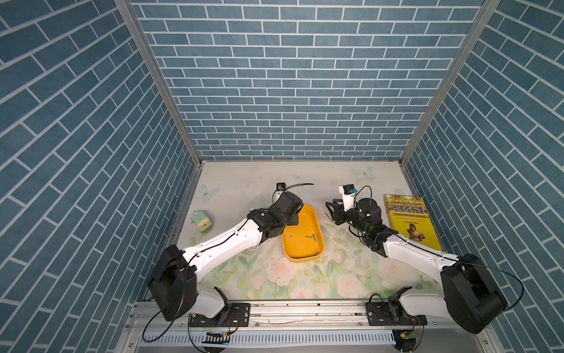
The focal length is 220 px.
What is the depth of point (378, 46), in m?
0.815
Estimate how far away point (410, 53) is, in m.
0.840
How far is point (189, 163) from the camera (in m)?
1.203
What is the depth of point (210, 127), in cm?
110.5
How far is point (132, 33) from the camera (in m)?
0.753
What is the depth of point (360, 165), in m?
1.233
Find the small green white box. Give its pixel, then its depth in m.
(200, 218), 0.919 m
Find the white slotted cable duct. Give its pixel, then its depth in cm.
(268, 338), 71.5 cm
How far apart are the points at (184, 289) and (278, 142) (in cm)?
88.0
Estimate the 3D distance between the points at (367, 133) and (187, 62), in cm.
88.3
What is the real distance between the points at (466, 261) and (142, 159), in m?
1.027
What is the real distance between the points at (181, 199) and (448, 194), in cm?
125.3
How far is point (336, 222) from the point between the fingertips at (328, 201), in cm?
11.0
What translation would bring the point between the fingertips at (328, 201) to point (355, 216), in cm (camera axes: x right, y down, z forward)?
7.1, 3.7, -12.4
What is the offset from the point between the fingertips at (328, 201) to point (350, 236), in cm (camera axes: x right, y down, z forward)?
11.0, 16.1, 8.9
